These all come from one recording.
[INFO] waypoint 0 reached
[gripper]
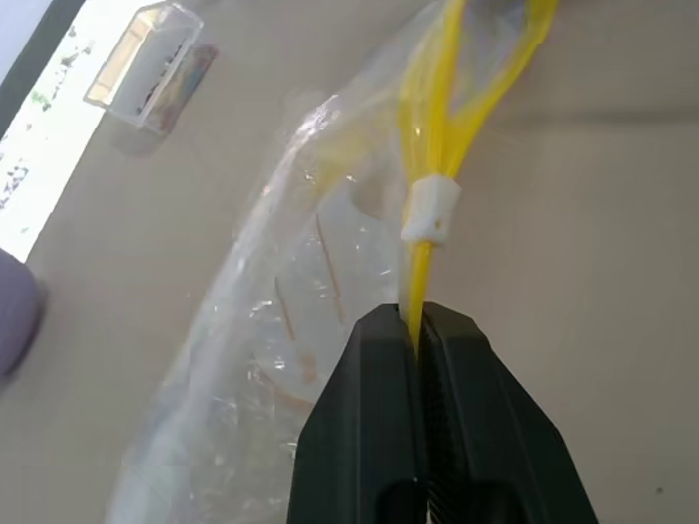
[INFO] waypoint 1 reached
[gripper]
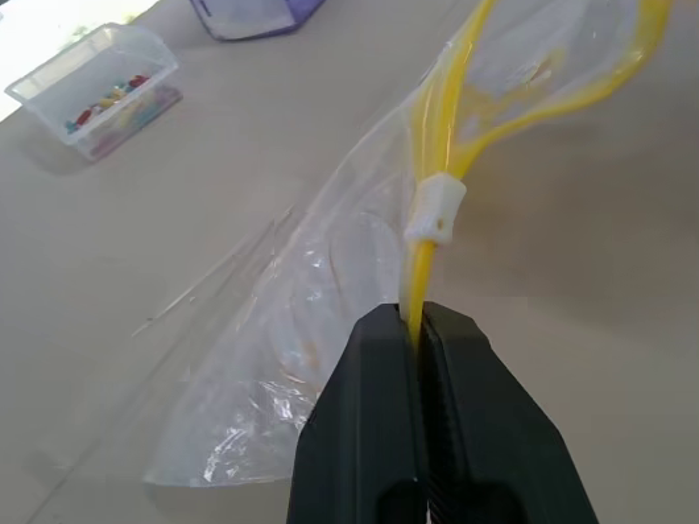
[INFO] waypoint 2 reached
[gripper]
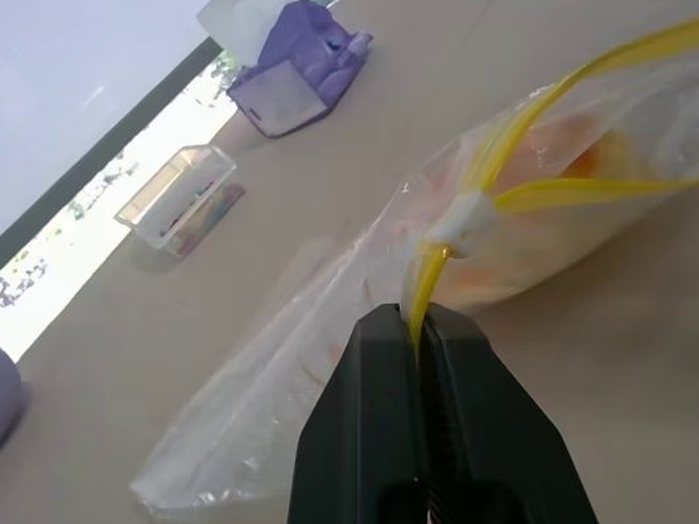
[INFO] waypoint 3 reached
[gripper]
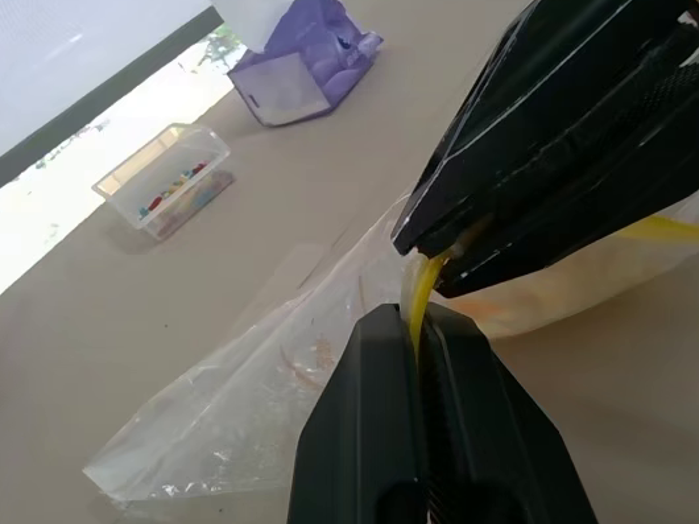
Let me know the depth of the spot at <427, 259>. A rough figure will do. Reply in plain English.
The distance from the camera to the spot at <427, 259> is 88 mm.
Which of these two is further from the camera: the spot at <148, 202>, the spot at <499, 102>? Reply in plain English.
Of the spot at <148, 202> and the spot at <499, 102>, the more remote from the camera is the spot at <148, 202>.
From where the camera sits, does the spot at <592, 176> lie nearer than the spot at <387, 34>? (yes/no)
yes
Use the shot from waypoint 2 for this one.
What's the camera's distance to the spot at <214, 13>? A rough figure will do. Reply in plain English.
The picture puts the spot at <214, 13> at a depth of 430 mm.
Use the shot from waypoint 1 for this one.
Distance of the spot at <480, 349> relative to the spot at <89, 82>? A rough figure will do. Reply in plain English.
The Euclidean distance from the spot at <89, 82> to the spot at <480, 349> measures 407 mm.
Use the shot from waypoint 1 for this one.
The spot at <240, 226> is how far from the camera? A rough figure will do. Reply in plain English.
The distance from the camera to the spot at <240, 226> is 252 mm.
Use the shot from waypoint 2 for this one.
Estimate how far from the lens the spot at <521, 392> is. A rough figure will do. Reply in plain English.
The spot at <521, 392> is at a depth of 69 mm.
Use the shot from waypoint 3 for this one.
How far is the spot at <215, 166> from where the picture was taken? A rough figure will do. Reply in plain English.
The distance between the lens and the spot at <215, 166> is 419 mm.
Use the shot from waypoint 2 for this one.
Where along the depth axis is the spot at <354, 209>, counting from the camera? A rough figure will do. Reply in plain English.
Along the camera's viewing axis, the spot at <354, 209> is 299 mm out.
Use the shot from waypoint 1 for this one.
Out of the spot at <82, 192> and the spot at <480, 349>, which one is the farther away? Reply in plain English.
In terms of distance to the camera, between the spot at <82, 192> and the spot at <480, 349> the larger belongs to the spot at <82, 192>.
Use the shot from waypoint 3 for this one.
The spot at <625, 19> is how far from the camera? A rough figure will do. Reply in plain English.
The scene depth at the spot at <625, 19> is 67 mm.
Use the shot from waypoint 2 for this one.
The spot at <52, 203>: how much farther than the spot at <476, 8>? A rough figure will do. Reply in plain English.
How much farther the spot at <52, 203> is than the spot at <476, 8> from the camera: 285 mm.
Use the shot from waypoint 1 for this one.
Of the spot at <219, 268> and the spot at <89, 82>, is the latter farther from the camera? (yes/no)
yes
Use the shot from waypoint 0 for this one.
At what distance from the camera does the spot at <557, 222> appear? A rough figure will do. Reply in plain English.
Looking through the camera, the spot at <557, 222> is about 142 mm away.
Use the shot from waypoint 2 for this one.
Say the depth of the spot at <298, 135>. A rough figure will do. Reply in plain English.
Looking through the camera, the spot at <298, 135> is about 454 mm away.
